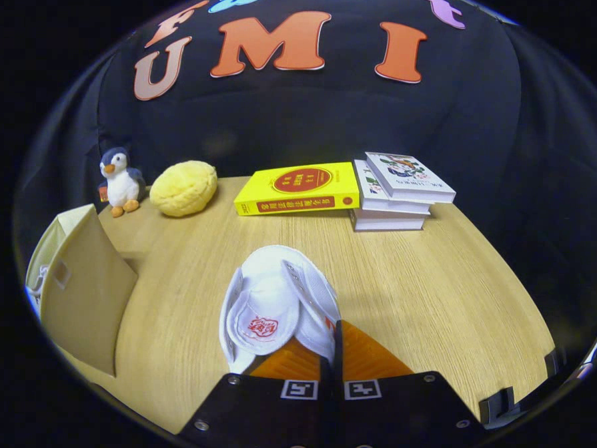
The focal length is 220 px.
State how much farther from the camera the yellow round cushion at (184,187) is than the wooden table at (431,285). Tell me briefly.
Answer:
Approximately 15.8 centimetres.
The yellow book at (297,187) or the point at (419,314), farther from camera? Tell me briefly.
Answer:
I think the yellow book at (297,187).
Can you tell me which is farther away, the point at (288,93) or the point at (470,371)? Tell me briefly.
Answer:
That would be the point at (288,93).
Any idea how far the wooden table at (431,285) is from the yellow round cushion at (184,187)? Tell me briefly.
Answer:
It's about 53.6 centimetres.
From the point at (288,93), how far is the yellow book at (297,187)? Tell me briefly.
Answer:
~38.7 centimetres
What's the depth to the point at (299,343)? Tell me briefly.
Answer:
Roughly 10.7 centimetres from the viewpoint.
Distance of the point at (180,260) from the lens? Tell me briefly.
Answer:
About 37.1 centimetres from the camera.
